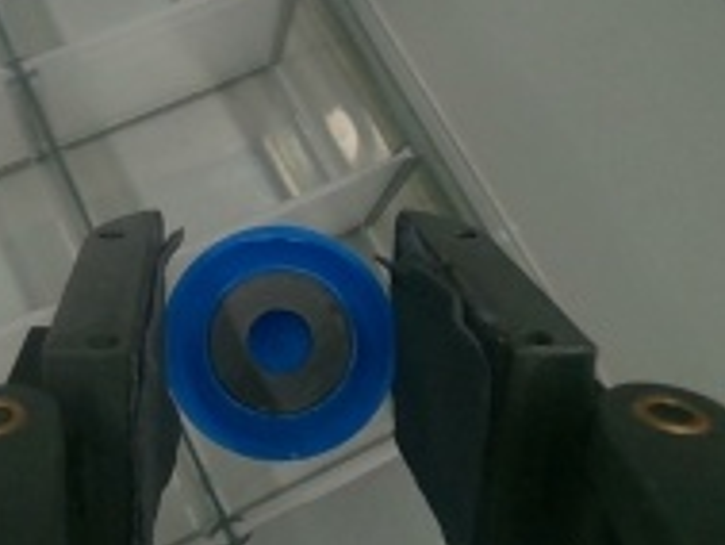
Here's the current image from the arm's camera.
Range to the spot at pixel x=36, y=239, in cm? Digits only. 18.6
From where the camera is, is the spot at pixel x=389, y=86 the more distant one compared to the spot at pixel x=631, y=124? Nope
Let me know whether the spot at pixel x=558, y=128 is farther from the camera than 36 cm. Nope
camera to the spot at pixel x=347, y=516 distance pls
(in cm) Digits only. 18.6
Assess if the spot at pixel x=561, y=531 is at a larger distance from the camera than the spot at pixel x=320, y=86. Nope
